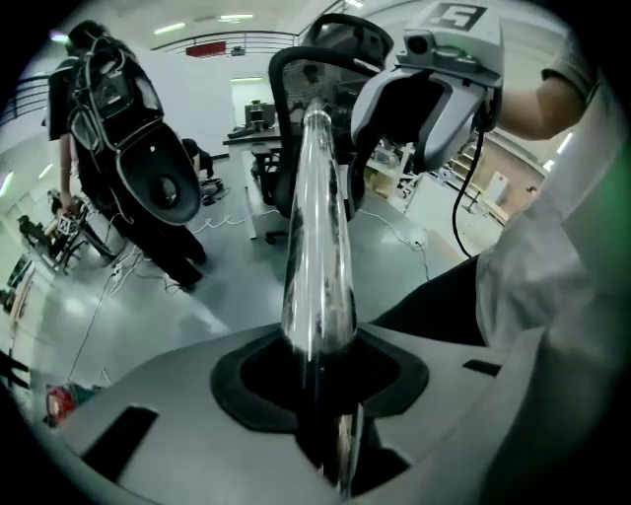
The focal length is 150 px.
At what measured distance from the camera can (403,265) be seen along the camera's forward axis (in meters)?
1.159

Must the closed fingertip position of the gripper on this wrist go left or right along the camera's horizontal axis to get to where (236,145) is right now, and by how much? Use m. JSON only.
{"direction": "left", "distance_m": 0.454}

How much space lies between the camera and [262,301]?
86.3cm

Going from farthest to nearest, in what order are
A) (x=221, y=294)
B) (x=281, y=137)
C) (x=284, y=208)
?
(x=221, y=294)
(x=284, y=208)
(x=281, y=137)

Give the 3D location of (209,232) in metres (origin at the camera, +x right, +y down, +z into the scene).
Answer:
(-0.965, -0.159, 1.201)

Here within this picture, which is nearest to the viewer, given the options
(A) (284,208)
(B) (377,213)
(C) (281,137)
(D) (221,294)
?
(C) (281,137)

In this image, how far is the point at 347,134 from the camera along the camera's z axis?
470 millimetres

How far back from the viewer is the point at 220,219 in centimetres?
133.0

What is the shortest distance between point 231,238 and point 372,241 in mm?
1242

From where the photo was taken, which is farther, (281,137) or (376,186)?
(376,186)

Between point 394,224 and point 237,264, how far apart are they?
161.2 centimetres

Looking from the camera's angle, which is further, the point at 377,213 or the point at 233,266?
the point at 377,213

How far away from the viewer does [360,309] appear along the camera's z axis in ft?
2.925

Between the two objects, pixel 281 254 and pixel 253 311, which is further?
pixel 281 254

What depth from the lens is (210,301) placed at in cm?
81.2

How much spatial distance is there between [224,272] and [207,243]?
0.382 metres

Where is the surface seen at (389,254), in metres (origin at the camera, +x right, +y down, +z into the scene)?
(0.654, 0.047, 1.219)

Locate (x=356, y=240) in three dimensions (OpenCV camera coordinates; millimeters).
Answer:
(366, -83, 1283)

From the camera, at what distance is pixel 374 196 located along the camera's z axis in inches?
76.21

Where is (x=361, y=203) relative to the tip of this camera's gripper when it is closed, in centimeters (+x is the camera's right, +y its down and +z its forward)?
(25.2, -31.1, 68.6)

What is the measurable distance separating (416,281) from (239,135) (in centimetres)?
164.3

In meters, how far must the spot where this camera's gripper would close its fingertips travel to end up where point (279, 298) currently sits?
0.850

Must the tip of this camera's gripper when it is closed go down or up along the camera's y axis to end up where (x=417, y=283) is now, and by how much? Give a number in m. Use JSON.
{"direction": "down", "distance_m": 0.223}

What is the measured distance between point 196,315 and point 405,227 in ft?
6.725

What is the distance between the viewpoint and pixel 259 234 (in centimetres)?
123.5

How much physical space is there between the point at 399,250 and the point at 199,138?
4262mm

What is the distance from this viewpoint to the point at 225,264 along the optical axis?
1005mm
